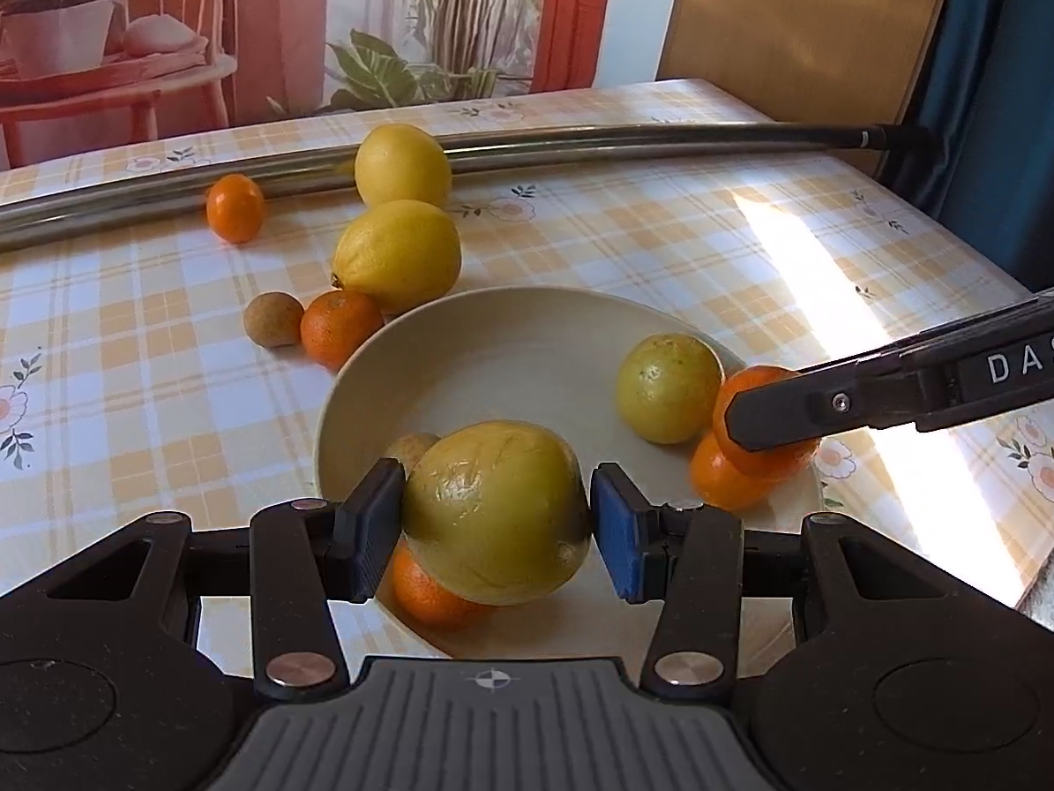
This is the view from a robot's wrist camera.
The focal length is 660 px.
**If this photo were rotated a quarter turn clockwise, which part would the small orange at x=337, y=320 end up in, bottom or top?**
Top.

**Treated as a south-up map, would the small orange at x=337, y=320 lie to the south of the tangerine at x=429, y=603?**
Yes.

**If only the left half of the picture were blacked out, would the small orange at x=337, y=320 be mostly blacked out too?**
Yes.

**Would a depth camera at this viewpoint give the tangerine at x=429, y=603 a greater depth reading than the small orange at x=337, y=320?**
No.

